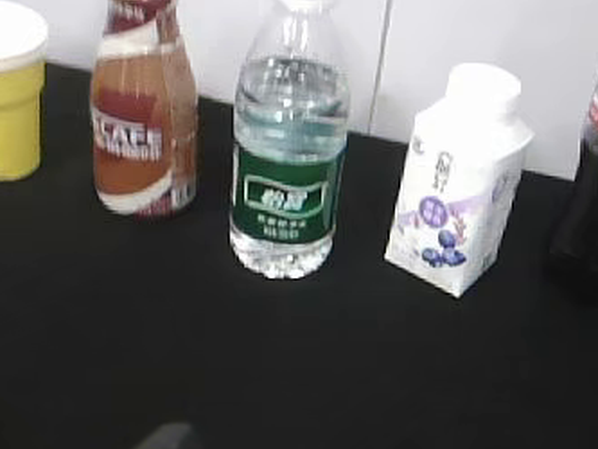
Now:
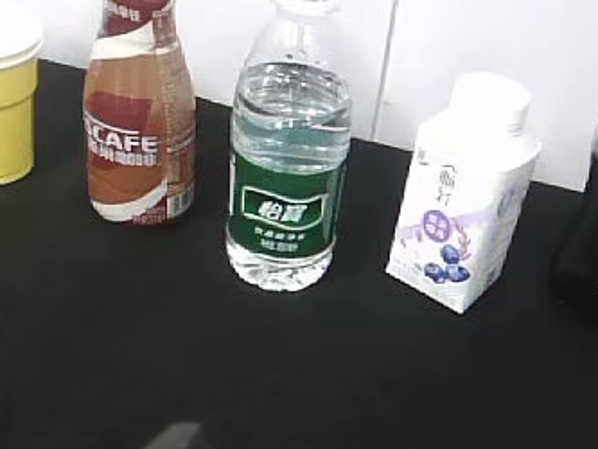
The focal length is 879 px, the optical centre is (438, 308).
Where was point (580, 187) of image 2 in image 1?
[571, 175]
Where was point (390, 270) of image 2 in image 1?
[389, 256]
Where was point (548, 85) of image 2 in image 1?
[539, 77]
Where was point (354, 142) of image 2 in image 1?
[351, 135]
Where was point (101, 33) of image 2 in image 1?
[106, 32]
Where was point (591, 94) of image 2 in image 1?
[579, 85]
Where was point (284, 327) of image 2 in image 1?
[288, 313]
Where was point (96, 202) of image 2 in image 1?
[102, 194]
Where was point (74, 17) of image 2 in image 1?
[80, 18]
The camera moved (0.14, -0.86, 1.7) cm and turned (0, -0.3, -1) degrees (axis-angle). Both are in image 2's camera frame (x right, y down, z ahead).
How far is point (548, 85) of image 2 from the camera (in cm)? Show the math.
Match in image 1: (539, 77)
Lens distortion: small
With the camera's turn undone = (539, 77) rotated by (0, 0.3, 1) degrees = (548, 79)
Disparity in y = 79 − 85 = -6 px, too small to triangulate
Estimated depth ≈ 59.9 cm
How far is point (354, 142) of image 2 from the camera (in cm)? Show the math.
Match in image 1: (351, 135)
Lens distortion: small
With the camera's turn undone = (351, 135) rotated by (0, 0.3, 1) degrees = (359, 134)
Disparity in y = 134 − 142 = -8 px, too small to triangulate
Estimated depth ≈ 61.5 cm
